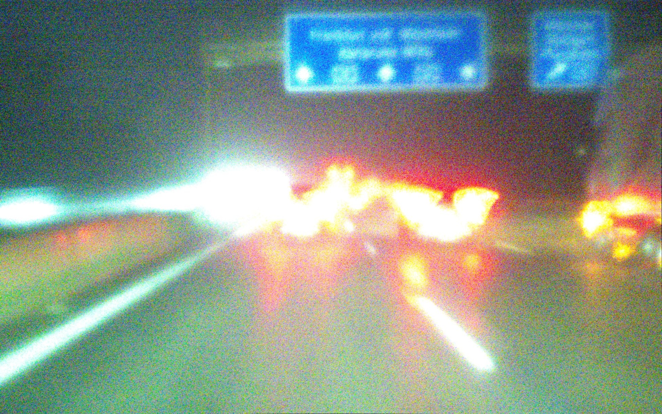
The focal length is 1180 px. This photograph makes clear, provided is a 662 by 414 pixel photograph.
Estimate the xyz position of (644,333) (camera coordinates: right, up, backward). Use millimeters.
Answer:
(3396, -1391, -12689)

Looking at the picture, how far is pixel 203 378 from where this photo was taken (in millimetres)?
9285

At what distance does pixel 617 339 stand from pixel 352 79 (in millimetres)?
42391

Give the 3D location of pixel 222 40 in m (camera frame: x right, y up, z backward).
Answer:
(-4.87, 7.37, -54.18)

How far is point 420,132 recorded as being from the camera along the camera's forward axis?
178 feet

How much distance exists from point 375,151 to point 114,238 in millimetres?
34184

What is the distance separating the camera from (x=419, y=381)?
9101mm

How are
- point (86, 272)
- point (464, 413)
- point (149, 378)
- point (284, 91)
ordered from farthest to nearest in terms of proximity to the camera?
point (284, 91), point (86, 272), point (149, 378), point (464, 413)

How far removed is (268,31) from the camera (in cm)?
5364

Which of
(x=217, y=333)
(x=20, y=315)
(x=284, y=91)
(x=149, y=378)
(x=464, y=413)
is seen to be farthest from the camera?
(x=284, y=91)

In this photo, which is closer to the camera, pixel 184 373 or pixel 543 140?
pixel 184 373

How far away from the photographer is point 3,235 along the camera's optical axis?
52.8 feet

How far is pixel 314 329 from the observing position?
12415mm

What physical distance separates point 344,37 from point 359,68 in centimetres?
157

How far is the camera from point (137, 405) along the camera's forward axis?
8.30 metres

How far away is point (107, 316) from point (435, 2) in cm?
4192

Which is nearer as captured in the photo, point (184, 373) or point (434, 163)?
point (184, 373)

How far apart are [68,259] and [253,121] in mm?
37321

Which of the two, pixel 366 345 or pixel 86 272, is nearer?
pixel 366 345

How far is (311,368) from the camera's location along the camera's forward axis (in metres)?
9.95

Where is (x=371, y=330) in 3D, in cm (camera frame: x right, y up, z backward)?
(46, -136, -1260)

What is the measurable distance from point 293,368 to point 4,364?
2.44 metres

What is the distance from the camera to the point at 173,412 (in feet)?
26.2
